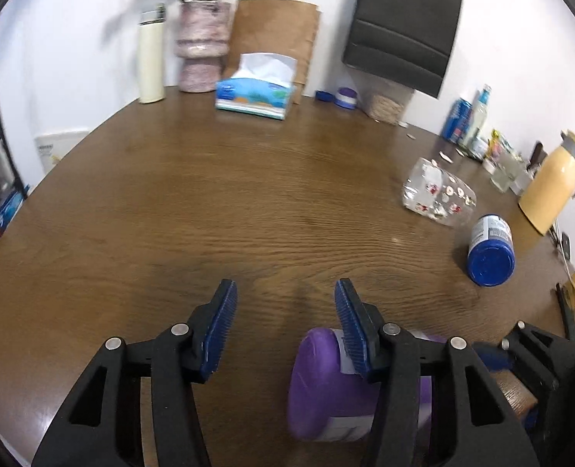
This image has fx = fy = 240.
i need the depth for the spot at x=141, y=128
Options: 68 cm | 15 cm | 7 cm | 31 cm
31 cm
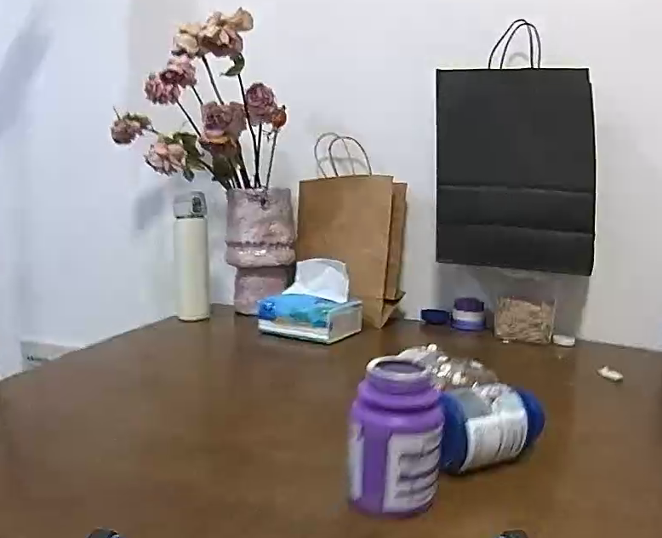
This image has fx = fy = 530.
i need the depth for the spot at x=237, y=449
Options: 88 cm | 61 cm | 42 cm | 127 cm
42 cm
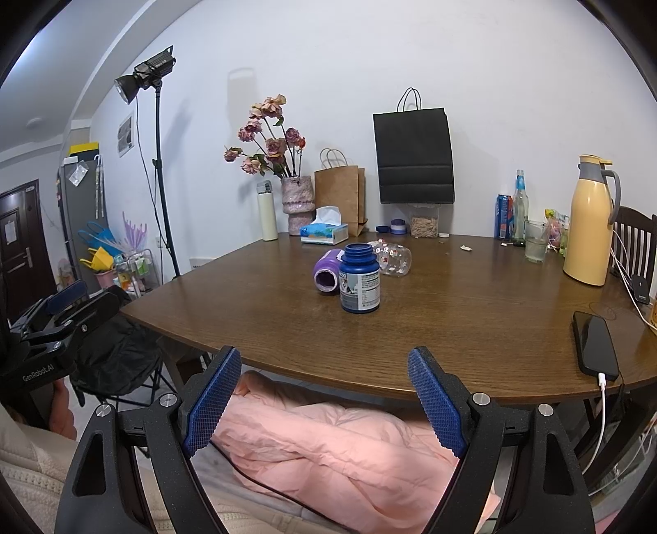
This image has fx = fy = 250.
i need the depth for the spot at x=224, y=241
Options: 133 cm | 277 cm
133 cm
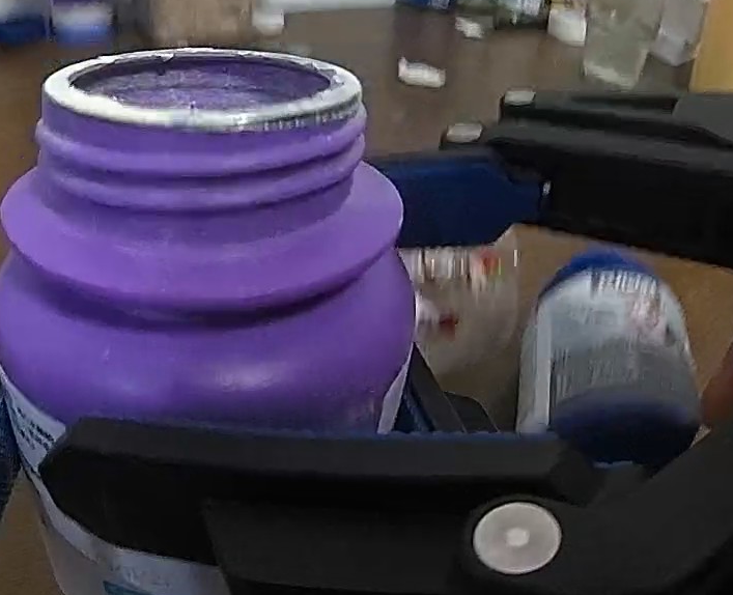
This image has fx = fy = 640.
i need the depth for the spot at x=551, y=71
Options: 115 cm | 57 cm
57 cm
